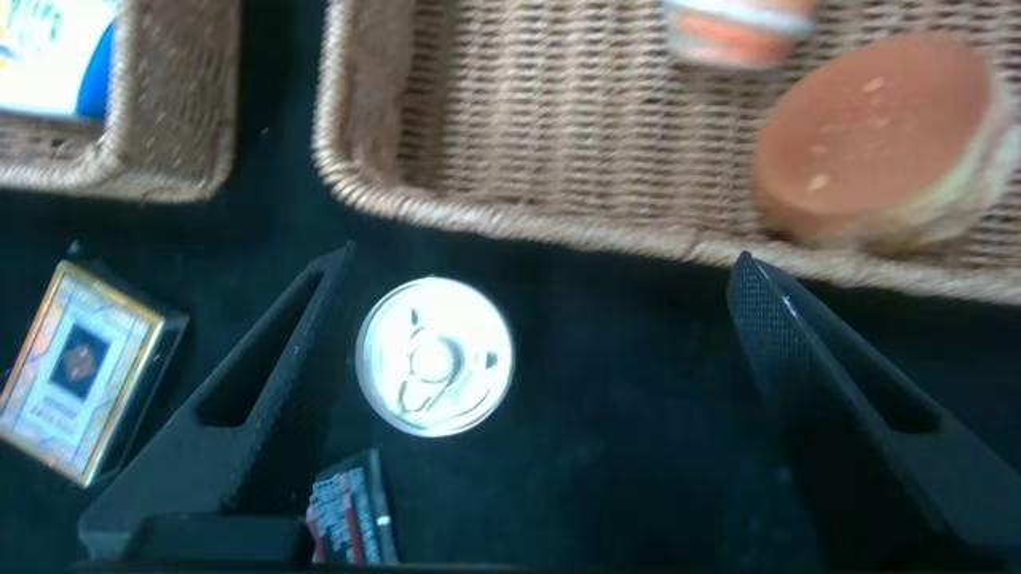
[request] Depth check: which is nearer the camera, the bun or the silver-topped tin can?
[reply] The bun
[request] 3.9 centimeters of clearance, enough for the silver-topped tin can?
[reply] No
